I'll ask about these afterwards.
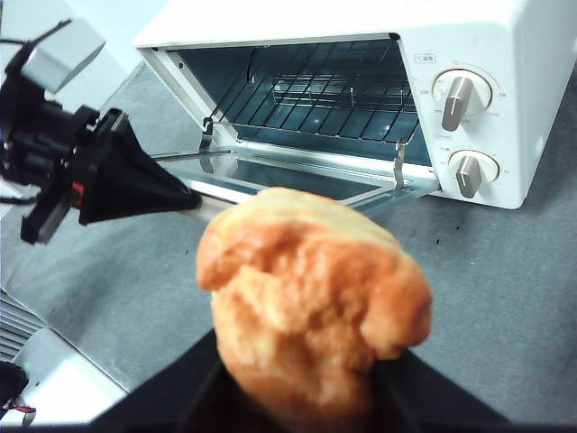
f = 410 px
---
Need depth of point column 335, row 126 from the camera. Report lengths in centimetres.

roughly 50.1 cm

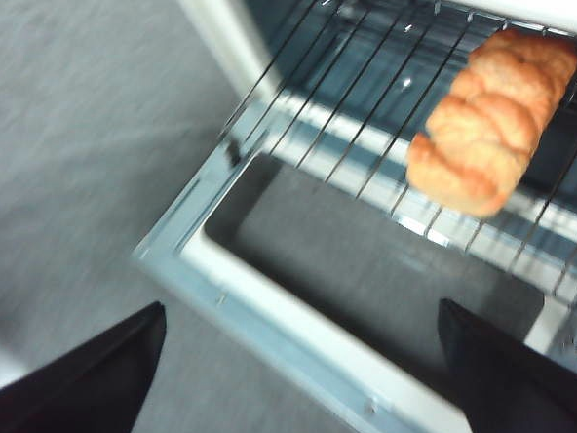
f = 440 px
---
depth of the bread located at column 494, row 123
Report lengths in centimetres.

roughly 21.1 cm

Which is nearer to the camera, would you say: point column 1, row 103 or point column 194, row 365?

point column 194, row 365

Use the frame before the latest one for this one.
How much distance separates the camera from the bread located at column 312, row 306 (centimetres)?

roughly 7.7 cm

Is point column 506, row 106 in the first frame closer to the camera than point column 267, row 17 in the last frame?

yes

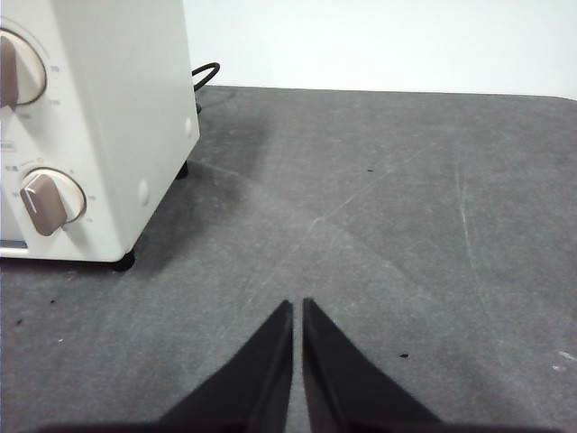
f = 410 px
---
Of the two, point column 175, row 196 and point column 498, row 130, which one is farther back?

point column 498, row 130

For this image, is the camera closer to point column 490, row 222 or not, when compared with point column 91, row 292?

no

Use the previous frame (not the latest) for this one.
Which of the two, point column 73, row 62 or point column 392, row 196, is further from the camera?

point column 73, row 62

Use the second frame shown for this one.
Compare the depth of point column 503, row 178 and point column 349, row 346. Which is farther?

point column 349, row 346

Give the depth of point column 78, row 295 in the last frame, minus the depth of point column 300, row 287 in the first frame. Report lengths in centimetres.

20.2 cm

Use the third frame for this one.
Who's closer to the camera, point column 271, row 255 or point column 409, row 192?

point column 271, row 255

